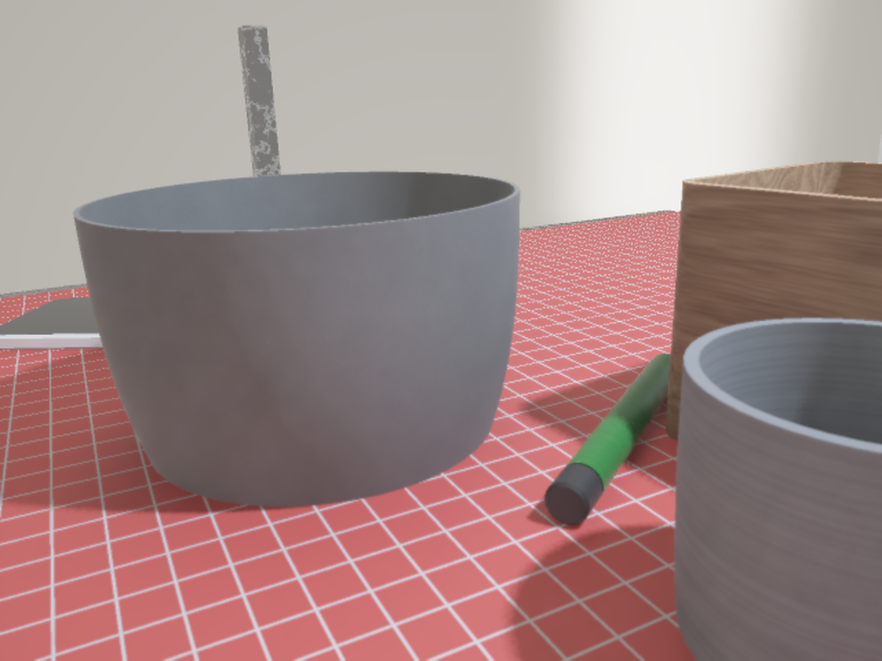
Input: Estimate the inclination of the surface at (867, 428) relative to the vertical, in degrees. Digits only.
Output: 1
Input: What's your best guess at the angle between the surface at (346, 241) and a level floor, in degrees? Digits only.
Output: 90
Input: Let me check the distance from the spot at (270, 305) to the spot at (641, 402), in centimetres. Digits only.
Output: 13.7
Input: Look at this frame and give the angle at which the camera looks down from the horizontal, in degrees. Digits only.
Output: 18
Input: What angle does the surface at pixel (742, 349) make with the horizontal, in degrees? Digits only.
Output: 90
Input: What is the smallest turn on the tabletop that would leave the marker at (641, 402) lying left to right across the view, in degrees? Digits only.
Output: 61
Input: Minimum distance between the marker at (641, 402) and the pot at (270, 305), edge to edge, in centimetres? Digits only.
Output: 3.4
